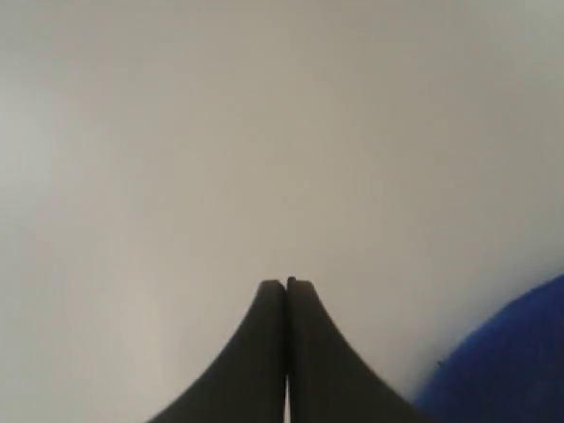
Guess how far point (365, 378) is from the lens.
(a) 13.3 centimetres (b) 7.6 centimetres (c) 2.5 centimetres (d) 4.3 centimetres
b

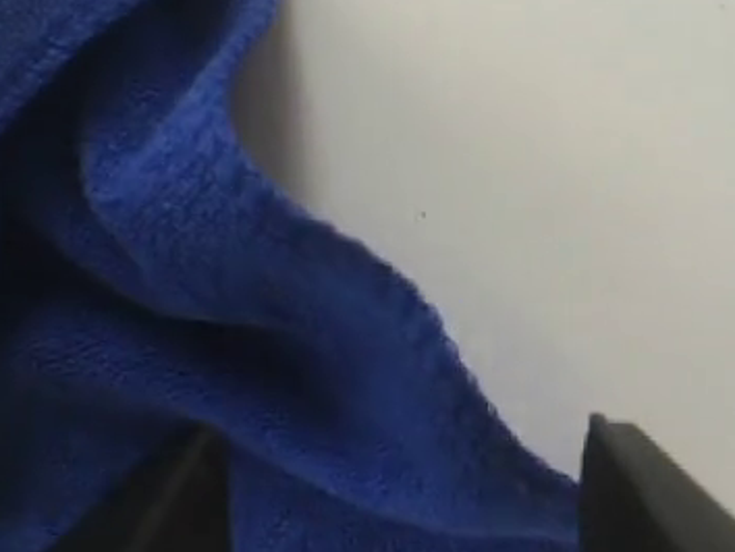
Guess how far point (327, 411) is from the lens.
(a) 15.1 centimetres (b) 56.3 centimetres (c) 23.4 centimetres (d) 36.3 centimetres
a

